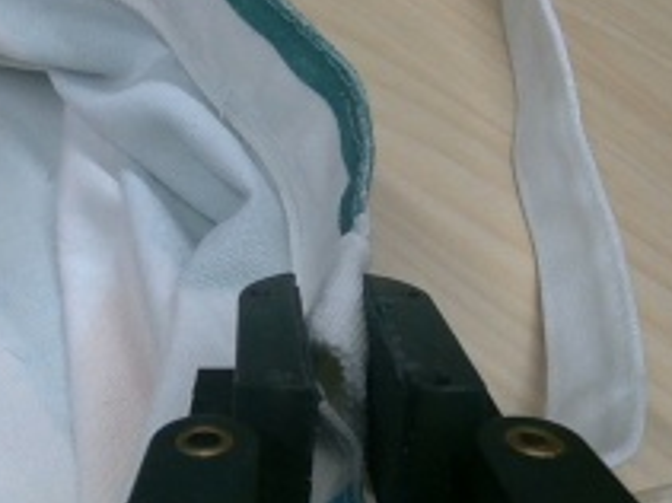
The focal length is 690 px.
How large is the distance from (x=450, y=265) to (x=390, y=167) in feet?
0.114

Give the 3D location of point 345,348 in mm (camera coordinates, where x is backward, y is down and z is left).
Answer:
(-92, 13, -1)

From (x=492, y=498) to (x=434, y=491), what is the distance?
0.035ft

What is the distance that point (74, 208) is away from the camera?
0.172 metres

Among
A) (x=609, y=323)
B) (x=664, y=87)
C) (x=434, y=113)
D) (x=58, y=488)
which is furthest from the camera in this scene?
(x=664, y=87)

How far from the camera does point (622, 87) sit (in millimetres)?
239

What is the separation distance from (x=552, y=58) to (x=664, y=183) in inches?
2.02

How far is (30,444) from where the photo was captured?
0.499 feet

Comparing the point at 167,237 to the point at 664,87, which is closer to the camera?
the point at 167,237

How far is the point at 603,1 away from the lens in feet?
0.839

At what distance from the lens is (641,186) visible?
0.222 meters

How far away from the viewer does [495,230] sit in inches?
8.04

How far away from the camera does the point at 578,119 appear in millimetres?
218

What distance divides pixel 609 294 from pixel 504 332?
30mm

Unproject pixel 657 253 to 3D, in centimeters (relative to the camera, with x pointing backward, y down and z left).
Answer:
(-21.1, 0.1, -9.3)

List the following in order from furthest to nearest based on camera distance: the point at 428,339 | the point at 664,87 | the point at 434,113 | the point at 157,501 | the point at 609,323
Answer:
the point at 664,87 > the point at 434,113 > the point at 609,323 > the point at 428,339 > the point at 157,501

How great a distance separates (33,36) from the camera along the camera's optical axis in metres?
0.170

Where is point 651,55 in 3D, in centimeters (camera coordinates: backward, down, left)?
(-24.7, -6.5, -10.5)

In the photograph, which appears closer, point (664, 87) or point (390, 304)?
point (390, 304)

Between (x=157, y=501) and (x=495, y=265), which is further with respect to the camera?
(x=495, y=265)

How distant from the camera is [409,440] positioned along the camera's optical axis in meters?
0.075

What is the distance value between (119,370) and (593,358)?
12.1 cm

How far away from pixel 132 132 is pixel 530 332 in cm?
11.7
